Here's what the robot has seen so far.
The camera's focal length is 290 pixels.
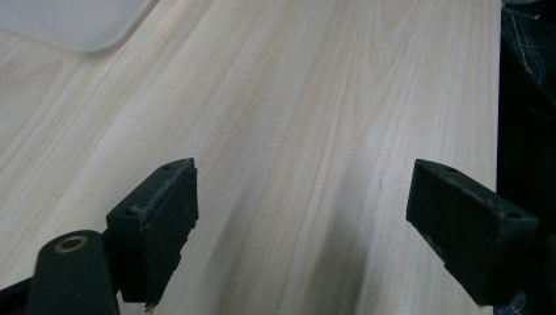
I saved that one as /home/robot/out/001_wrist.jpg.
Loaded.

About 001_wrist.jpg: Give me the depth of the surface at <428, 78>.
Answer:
164 mm
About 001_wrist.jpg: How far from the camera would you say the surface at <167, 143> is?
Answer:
140 mm
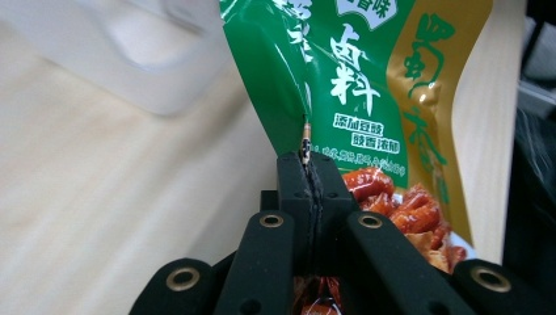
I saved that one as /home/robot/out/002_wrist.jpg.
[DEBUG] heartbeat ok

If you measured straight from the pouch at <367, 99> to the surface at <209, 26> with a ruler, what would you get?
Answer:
165 mm
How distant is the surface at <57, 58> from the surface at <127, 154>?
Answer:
92 mm
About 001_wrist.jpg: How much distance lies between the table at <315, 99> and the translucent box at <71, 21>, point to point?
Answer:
149 mm
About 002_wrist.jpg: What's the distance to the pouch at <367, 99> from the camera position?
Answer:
129 mm
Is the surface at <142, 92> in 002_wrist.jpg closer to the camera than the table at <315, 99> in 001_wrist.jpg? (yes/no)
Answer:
no
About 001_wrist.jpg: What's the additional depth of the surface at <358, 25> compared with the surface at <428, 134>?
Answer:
28 mm
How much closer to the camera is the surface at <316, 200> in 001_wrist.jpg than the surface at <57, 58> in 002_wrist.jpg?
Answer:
63 mm
